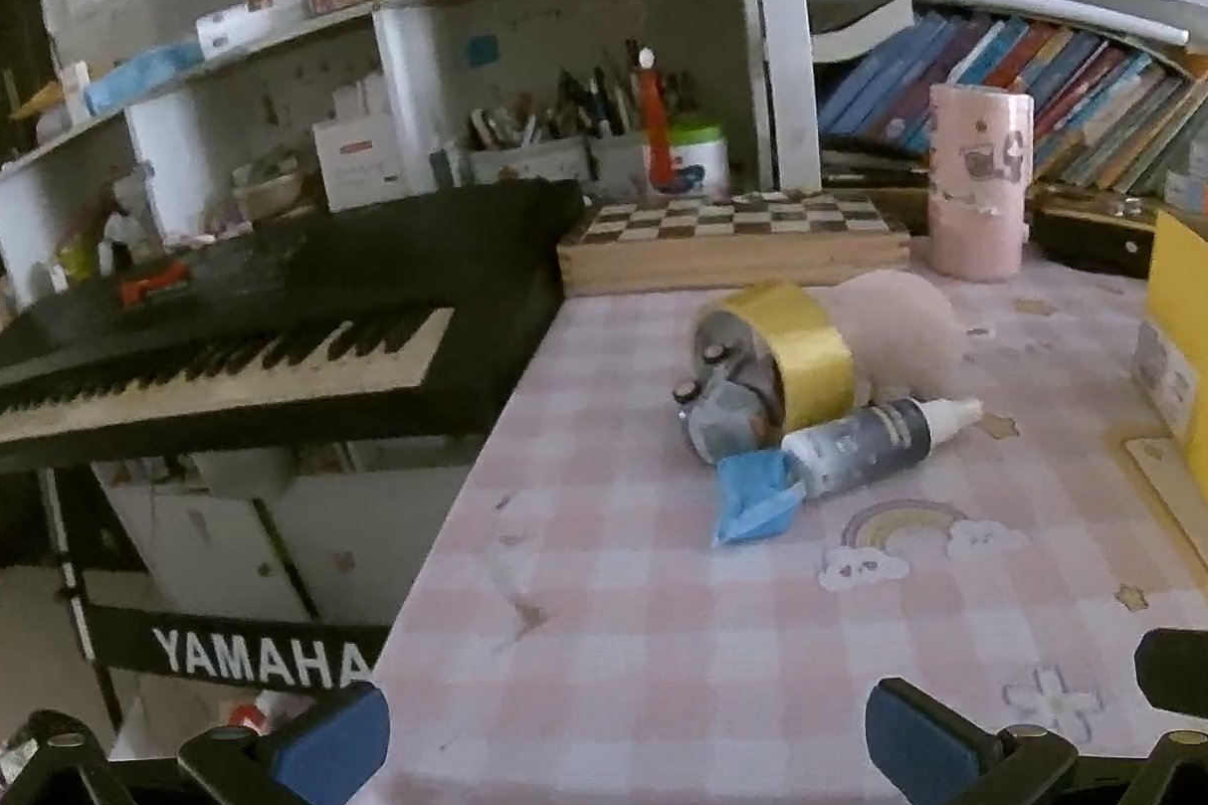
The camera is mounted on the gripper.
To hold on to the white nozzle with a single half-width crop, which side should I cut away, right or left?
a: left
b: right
a
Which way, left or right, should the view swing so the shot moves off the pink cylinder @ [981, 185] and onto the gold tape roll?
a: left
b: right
a
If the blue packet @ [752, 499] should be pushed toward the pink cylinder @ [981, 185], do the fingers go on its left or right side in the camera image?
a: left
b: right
a
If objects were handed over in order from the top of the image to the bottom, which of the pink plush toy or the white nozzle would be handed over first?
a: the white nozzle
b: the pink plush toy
b
